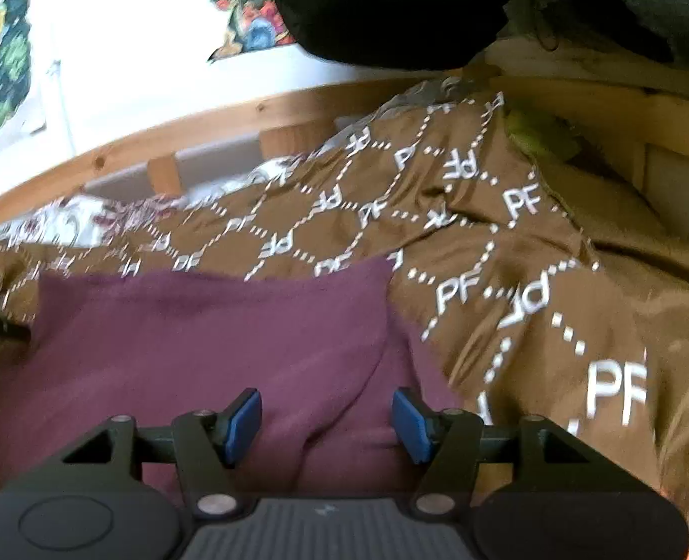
| depth order point 142,29 vs point 620,399 - farther | Point 142,29 |
| z offset point 35,228 from point 534,347 | 29.7cm |
| point 158,266 distance from viewpoint | 37.1cm |
| point 75,325 depth value | 30.6cm |
| camera depth of point 428,178 | 31.6cm |
